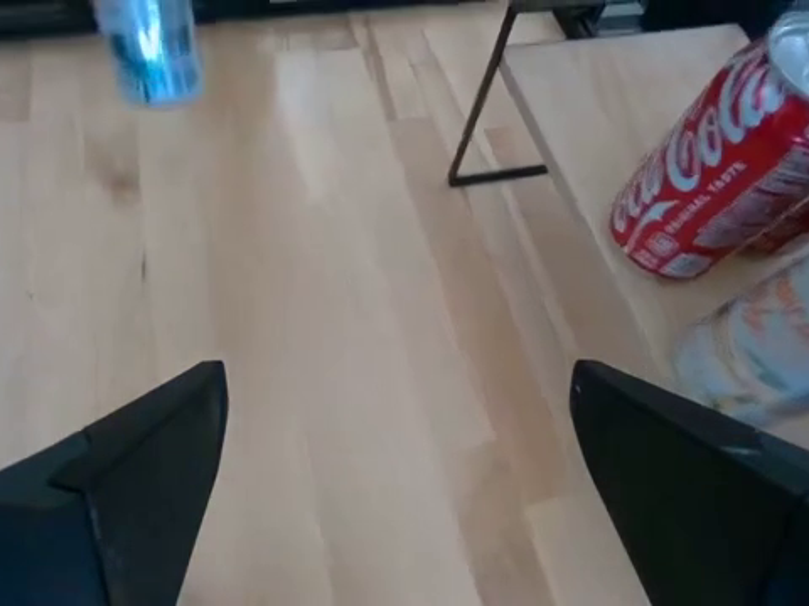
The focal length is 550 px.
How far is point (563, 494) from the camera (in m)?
0.39
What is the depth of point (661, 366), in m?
0.28
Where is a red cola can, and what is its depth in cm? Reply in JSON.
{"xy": [782, 125], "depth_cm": 20.9}
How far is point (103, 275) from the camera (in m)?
0.44
